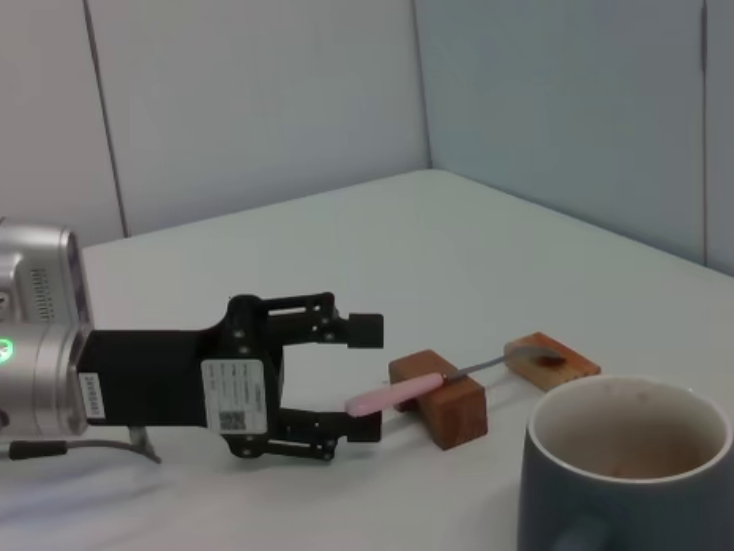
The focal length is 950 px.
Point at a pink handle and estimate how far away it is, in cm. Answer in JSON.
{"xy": [378, 400], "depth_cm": 51.1}
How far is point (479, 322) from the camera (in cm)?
67.8
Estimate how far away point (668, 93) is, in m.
0.738
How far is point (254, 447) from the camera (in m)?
0.511
